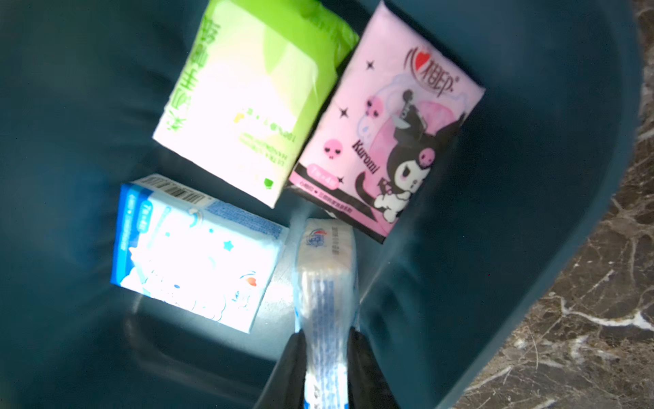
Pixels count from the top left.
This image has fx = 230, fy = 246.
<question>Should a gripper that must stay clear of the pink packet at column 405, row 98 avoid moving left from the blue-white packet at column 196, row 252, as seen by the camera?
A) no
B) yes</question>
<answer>A</answer>
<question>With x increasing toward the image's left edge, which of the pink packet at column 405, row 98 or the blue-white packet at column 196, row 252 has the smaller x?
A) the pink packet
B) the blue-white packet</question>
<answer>A</answer>
